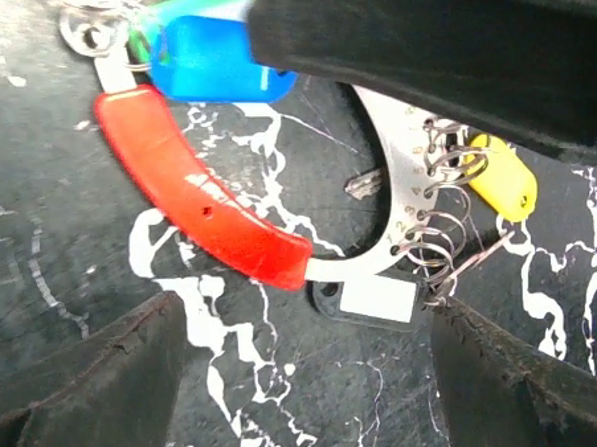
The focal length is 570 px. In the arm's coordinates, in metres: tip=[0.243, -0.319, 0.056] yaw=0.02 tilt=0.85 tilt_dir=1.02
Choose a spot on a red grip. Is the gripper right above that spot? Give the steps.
Red grip: pixel (229, 232)
Going straight down, the gripper lands at: (253, 279)
Offset right in the picture ≈ -0.008 m
Offset up in the picture ≈ 0.015 m
Picture right, in the arm's axes = (cos(yaw), sin(yaw)) = (cos(0.02), sin(0.02)) = (1.000, 0.020)
Picture up, in the arm's axes = (-sin(yaw), cos(yaw)) = (-0.020, 1.000)
Move = offset right · picture right + offset up · picture up = -0.008 · (1.000, 0.020) + 0.015 · (-0.020, 1.000) = (-0.008, 0.015) m
Goal = tip + move = (0.243, -0.319) + (-0.008, 0.015) = (0.235, -0.304) m
Distance to move = √((-0.008)² + 0.015²) = 0.017 m
Lined up (within 0.02 m)? 0.017 < 0.02, so yes
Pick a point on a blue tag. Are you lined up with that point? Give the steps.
Blue tag: pixel (207, 70)
Going straight down, the gripper lands at: (253, 279)
Offset right in the picture ≈ -0.016 m
Offset up in the picture ≈ 0.060 m
Picture right, in the arm's axes = (cos(yaw), sin(yaw)) = (cos(0.02), sin(0.02)) = (1.000, 0.020)
Picture up, in the arm's axes = (-sin(yaw), cos(yaw)) = (-0.020, 1.000)
Move = offset right · picture right + offset up · picture up = -0.016 · (1.000, 0.020) + 0.060 · (-0.020, 1.000) = (-0.017, 0.060) m
Goal = tip + move = (0.243, -0.319) + (-0.017, 0.060) = (0.226, -0.259) m
Distance to move = √((-0.017)² + 0.060²) = 0.062 m
Lined up (within 0.02 m)? 0.062 ≥ 0.02, so no
